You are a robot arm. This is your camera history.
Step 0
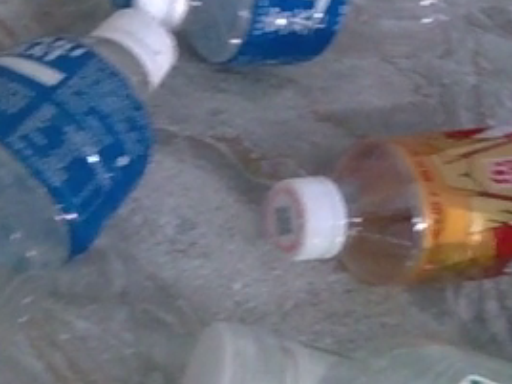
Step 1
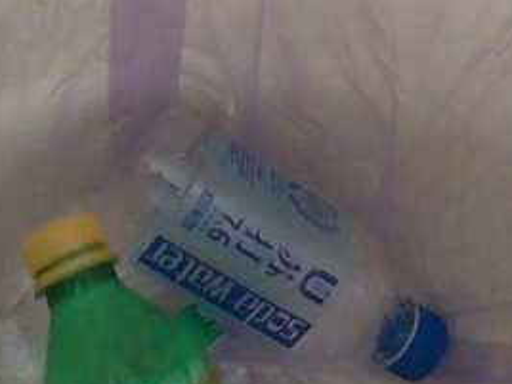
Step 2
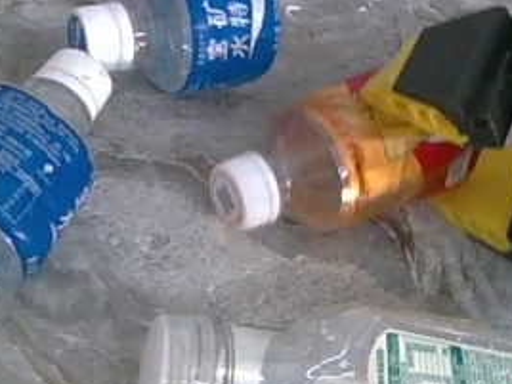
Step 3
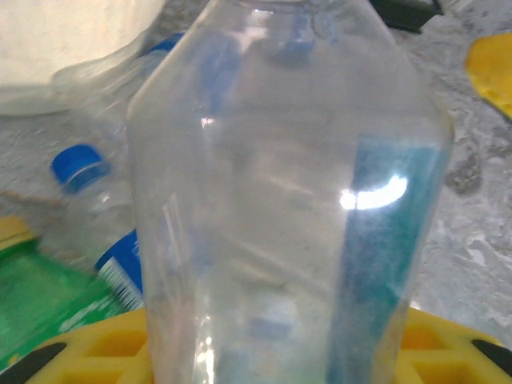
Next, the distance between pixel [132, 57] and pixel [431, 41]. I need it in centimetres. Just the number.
51.7
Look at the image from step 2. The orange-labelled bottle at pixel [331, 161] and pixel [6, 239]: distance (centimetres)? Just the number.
13.5
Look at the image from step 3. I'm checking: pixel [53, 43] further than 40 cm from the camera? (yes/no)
no
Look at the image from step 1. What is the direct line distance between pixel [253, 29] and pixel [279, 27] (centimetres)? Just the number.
0.9
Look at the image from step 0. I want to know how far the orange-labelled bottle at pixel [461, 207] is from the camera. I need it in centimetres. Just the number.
28.5
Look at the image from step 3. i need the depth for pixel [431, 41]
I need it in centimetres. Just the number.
52.7
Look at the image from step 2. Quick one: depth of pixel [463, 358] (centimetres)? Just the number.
28.6
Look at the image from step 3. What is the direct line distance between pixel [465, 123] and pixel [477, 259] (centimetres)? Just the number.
22.2
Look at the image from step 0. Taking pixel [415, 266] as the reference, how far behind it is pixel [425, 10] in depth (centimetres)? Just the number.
4.8
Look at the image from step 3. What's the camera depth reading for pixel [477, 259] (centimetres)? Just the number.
39.7
